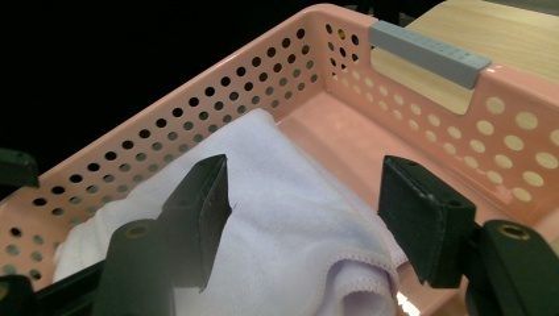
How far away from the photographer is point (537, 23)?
0.260 metres

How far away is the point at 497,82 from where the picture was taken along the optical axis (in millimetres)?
142

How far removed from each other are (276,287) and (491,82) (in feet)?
0.517

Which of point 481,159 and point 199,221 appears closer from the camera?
point 199,221

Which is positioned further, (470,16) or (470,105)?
(470,16)

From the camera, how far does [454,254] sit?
0.071 metres

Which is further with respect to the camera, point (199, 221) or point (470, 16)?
point (470, 16)

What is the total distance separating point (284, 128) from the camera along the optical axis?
0.275 meters

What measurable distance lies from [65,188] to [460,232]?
0.834 feet

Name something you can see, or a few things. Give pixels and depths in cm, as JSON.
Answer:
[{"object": "grey strip", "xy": [427, 54], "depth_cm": 16.9}]

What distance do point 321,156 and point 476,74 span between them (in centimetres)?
12.3

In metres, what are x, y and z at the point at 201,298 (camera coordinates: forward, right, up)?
(0.172, -0.047, -0.085)

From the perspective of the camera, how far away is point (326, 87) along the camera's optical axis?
11.19 inches

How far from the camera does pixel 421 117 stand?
0.649 ft

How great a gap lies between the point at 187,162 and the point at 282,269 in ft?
0.369

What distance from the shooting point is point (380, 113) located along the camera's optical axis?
0.234 metres

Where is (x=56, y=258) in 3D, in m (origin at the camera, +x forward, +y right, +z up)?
(0.208, -0.163, -0.074)

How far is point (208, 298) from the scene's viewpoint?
171 mm
